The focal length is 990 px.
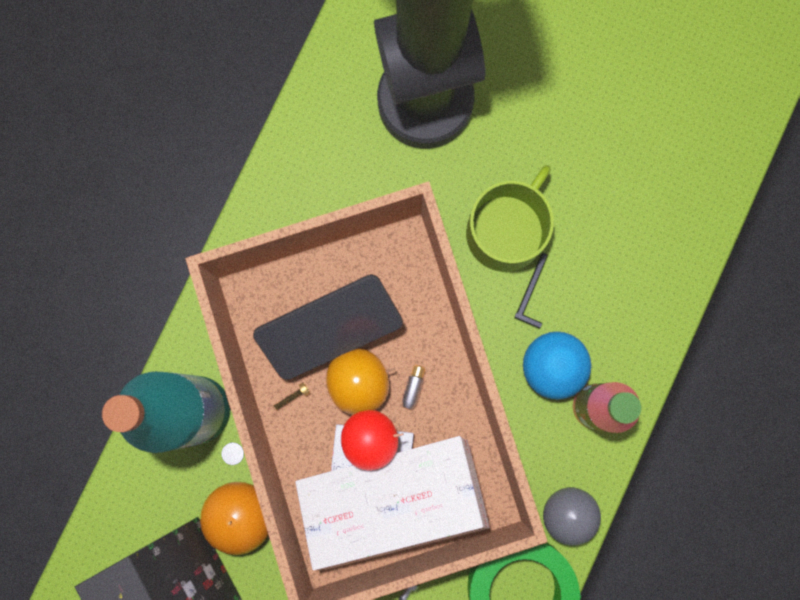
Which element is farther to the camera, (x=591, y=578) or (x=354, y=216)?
(x=591, y=578)

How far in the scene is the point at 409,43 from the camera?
877 mm

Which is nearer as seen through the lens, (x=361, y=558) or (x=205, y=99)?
(x=361, y=558)

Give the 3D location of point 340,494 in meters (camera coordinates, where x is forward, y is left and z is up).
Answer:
(1.024, 0.062, -0.201)

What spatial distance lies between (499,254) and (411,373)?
6.62 inches

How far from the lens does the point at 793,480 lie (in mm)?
1767

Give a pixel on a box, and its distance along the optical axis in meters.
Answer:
(392, 505), 1.007 meters

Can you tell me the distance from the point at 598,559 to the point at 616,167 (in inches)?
34.54

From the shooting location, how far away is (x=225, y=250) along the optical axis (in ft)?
3.301

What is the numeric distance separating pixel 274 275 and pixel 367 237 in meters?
0.114

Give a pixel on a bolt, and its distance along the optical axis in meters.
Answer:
[293,396], 1.097 meters

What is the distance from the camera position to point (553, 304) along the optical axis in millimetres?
1120

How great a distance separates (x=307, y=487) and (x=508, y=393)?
248 millimetres

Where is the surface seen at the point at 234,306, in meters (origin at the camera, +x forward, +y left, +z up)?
(1.118, 0.187, -0.007)

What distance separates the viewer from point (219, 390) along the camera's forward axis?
107.7 centimetres

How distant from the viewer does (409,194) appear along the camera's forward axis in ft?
3.317

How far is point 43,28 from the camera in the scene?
73.07 inches

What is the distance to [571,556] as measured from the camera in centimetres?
109.2

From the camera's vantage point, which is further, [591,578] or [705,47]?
[591,578]
